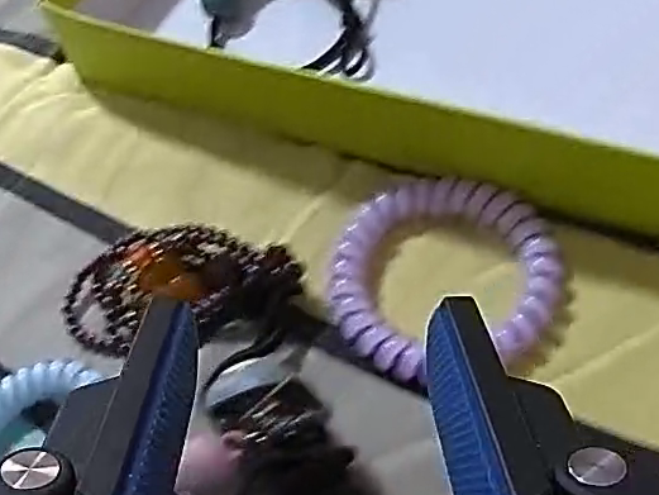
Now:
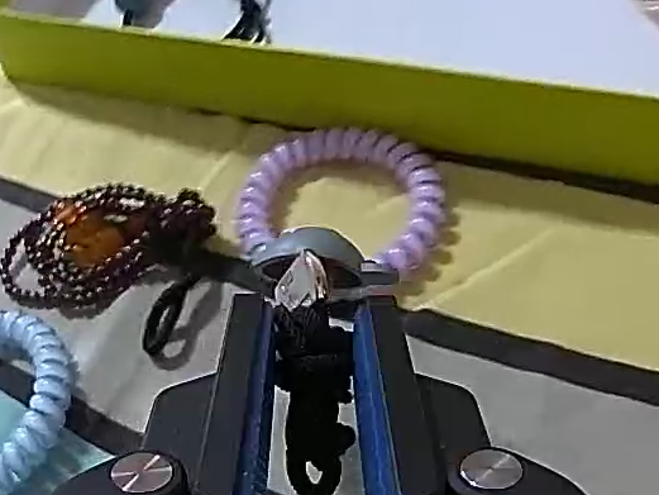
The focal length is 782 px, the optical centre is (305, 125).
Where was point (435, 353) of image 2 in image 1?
hidden
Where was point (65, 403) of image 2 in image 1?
hidden
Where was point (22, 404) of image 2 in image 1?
hidden
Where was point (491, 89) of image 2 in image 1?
[626, 161]
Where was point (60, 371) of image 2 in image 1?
hidden
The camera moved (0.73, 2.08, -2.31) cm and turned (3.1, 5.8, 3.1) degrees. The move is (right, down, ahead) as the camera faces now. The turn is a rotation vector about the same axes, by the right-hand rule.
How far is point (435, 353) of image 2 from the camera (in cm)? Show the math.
In image 1: hidden, so can't triangulate
Estimated depth ≈ 16.6 cm
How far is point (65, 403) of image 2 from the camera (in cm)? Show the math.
In image 1: hidden, so can't triangulate
Estimated depth ≈ 16.8 cm
